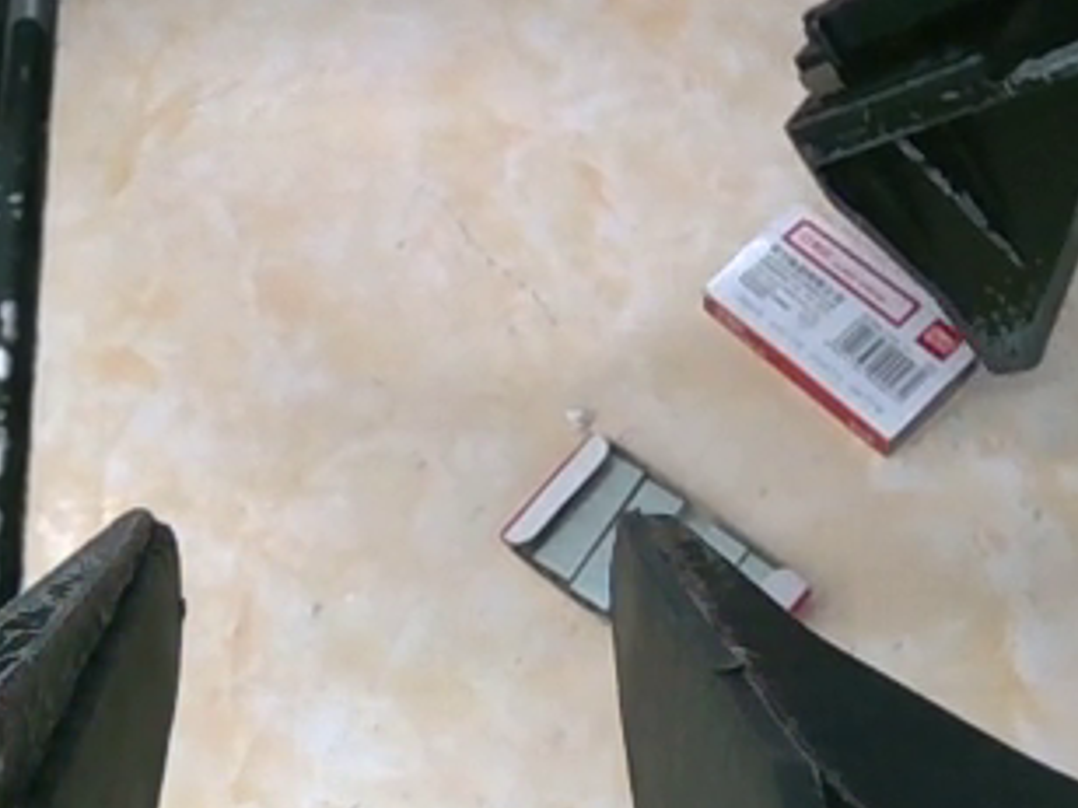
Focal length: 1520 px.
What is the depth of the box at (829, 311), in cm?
42.8
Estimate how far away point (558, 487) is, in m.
0.404
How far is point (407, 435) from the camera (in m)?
0.434
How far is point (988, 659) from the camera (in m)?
0.370
